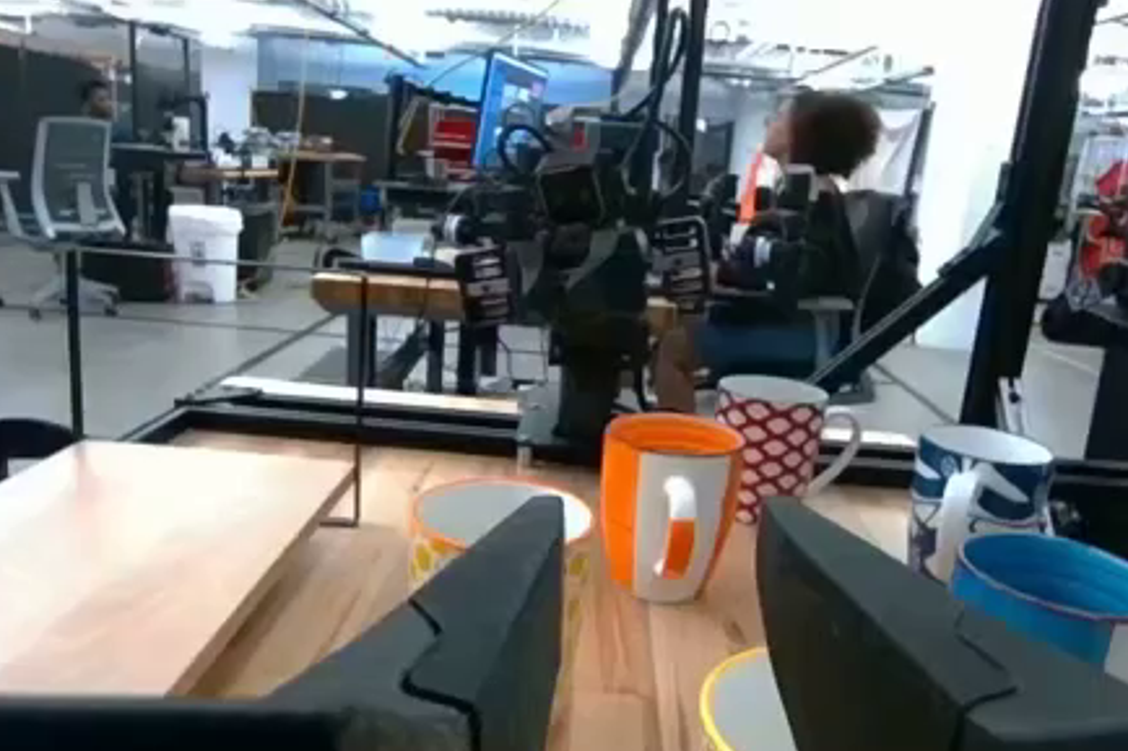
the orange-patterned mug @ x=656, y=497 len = 11.7 cm.
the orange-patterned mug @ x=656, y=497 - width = 8.0 cm.
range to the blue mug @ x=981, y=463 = 52.2 cm.
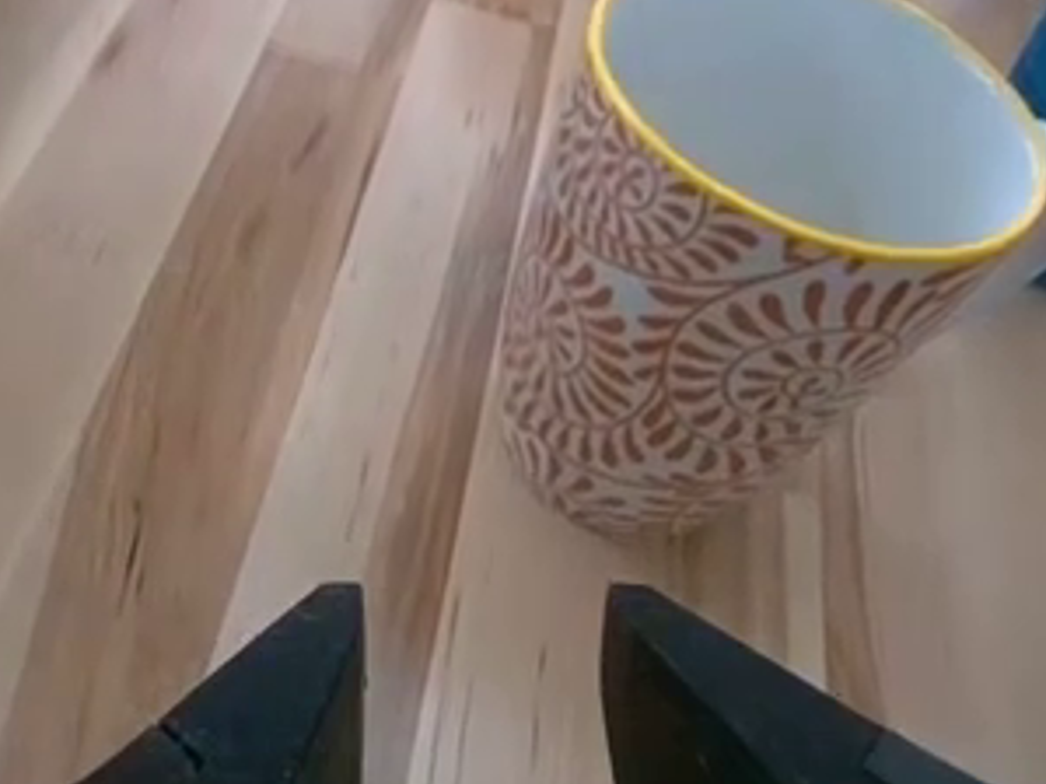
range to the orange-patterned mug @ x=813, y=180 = 24.5 cm.
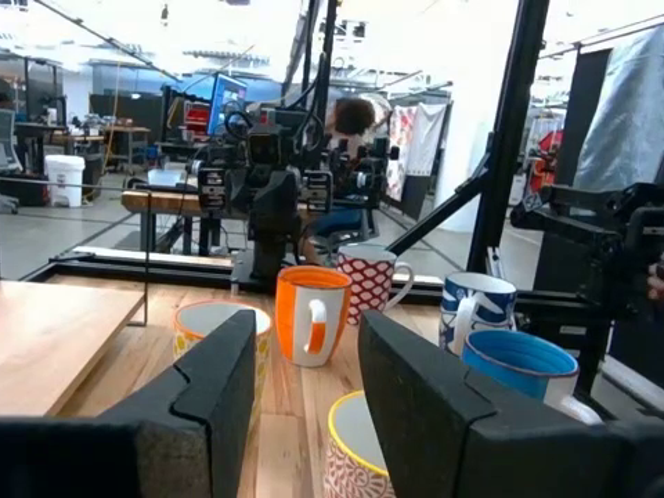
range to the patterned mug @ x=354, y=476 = 23.0 cm.
